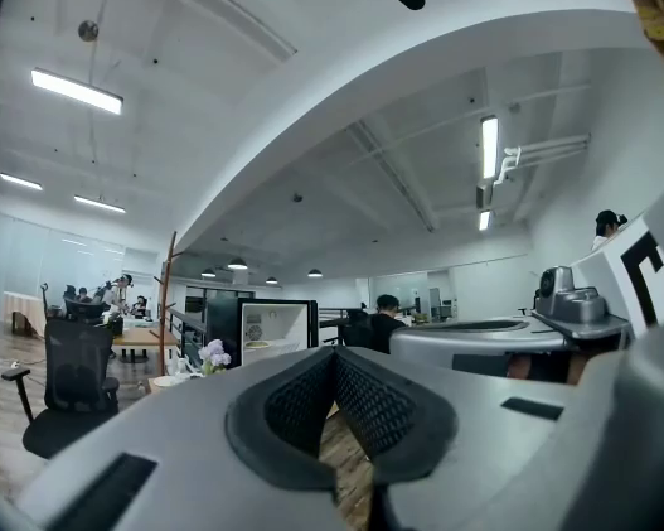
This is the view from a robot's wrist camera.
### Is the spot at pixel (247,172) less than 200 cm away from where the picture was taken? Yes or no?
yes

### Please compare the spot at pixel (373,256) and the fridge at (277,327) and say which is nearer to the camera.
the fridge at (277,327)

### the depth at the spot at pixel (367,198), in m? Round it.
about 3.88 m

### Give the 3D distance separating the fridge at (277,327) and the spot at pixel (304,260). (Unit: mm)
about 5402 mm

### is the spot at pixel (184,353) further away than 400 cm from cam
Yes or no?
no

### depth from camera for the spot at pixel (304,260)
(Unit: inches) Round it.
about 251 in

